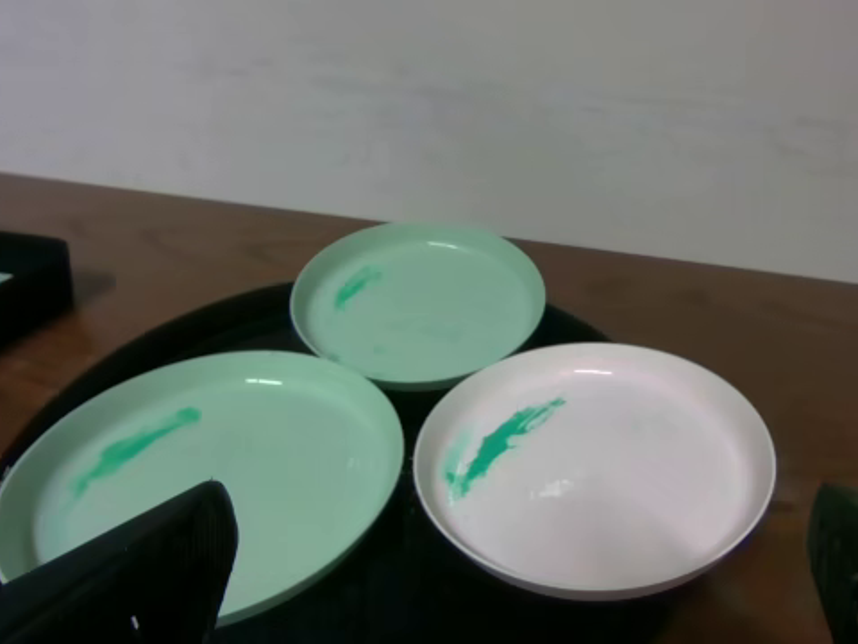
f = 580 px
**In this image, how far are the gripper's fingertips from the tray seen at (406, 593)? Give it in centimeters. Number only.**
20.0

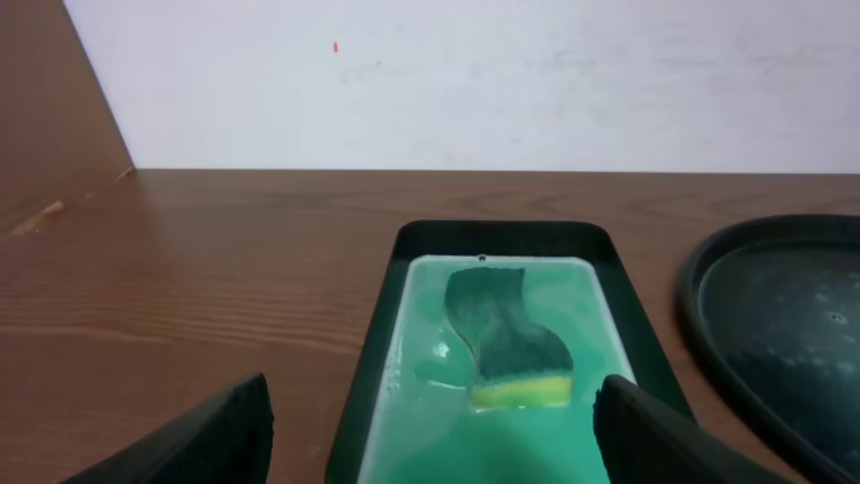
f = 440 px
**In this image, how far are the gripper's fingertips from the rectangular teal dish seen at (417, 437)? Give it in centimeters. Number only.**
18.7

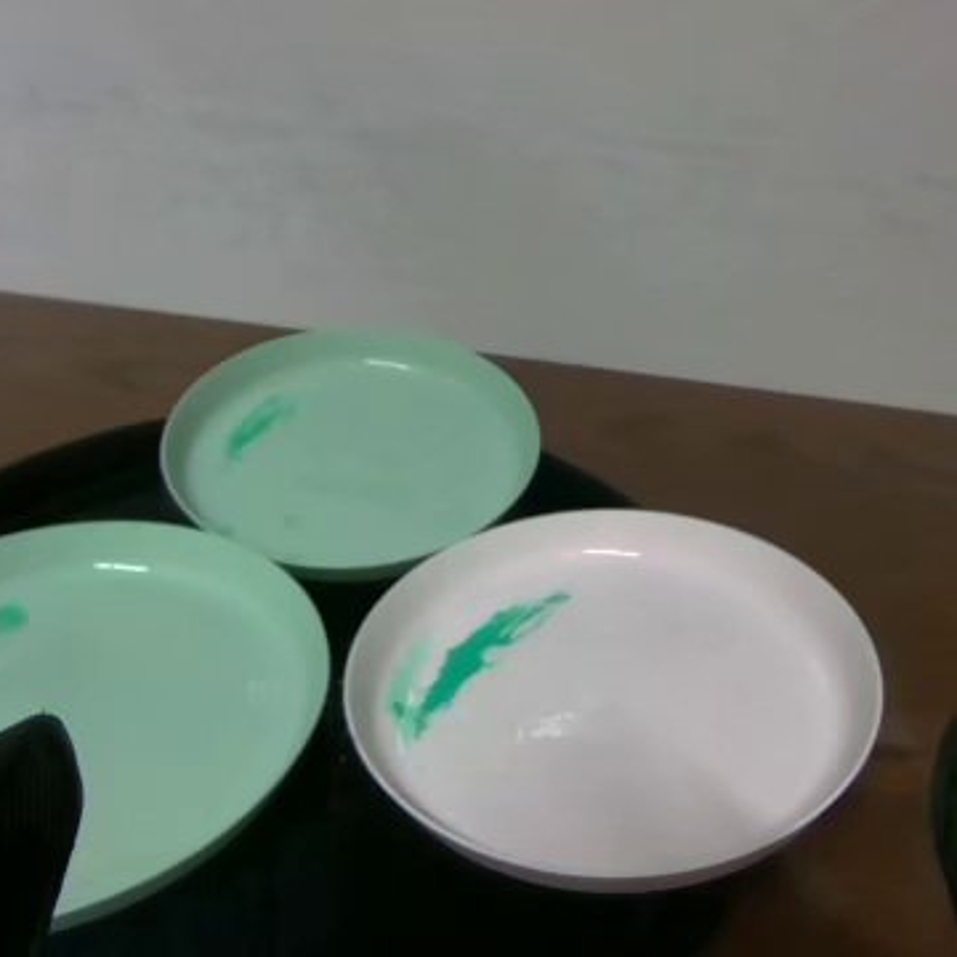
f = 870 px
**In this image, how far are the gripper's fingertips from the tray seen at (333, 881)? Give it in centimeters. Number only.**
20.0

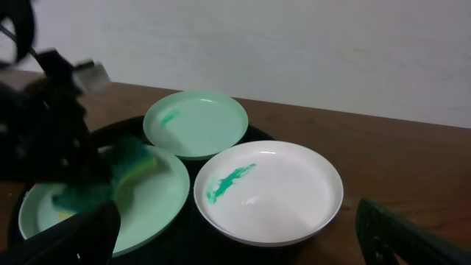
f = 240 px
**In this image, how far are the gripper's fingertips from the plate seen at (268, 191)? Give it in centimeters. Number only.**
24.1

